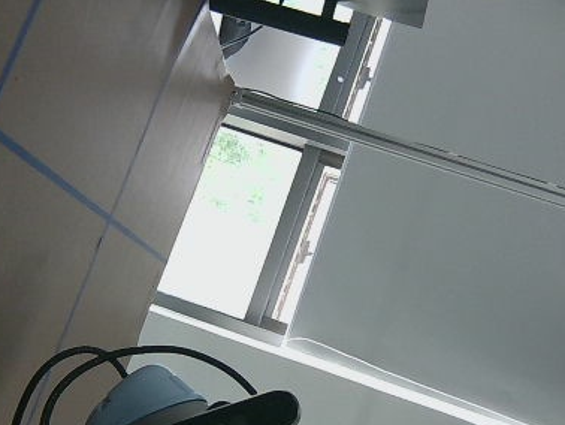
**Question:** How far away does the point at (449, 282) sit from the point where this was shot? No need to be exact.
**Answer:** Estimated at 223 centimeters.

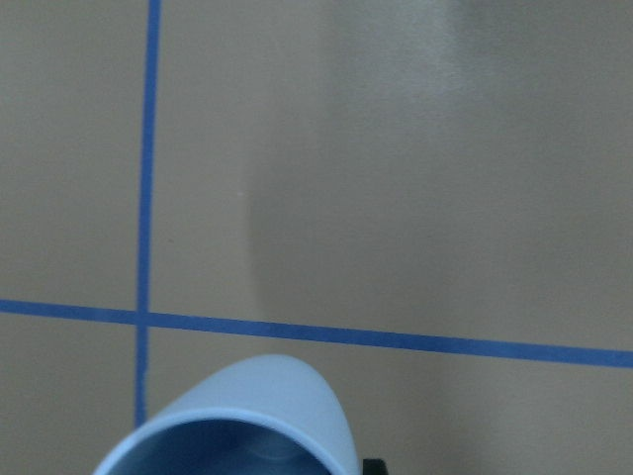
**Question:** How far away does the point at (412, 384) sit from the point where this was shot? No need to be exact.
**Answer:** Estimated at 30 centimeters.

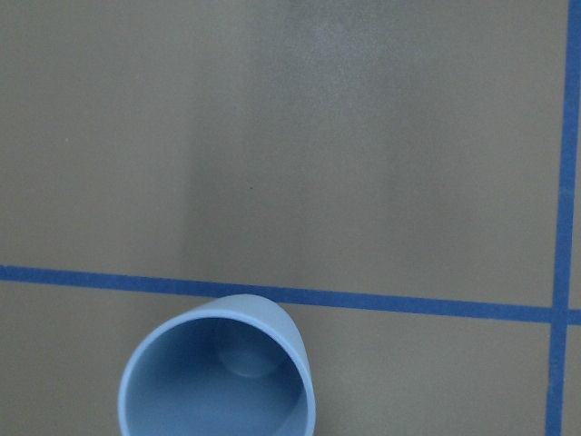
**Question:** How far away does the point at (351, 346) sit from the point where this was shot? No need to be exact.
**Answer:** Estimated at 27 centimeters.

